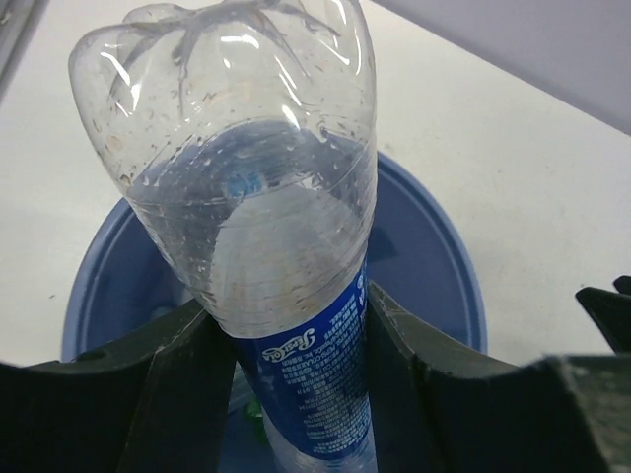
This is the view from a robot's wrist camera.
Q: Could you estimate how far the spot at [70, 20] is from the camera?
A: About 45.9 centimeters.
Q: Tell me how far it is between the spot at [191, 306] and the spot at [70, 20].
A: Close to 52.0 centimeters.
Q: depth from camera for the spot at [129, 264]
A: Close to 22.0 centimeters.
Q: What depth does the camera see the spot at [86, 192] at?
A: The camera is 43.1 centimeters from the spot at [86, 192].
Q: What's the z-distance of the spot at [628, 168] from the camera?
A: I'd estimate 81.4 centimeters.
Q: Estimate the extra distance from the camera to the spot at [191, 306] compared with the spot at [132, 371].
A: Roughly 4.8 centimeters farther from the camera.
Q: How far is the spot at [412, 139] from where the picture was taken?
A: Depth: 61.4 centimeters.
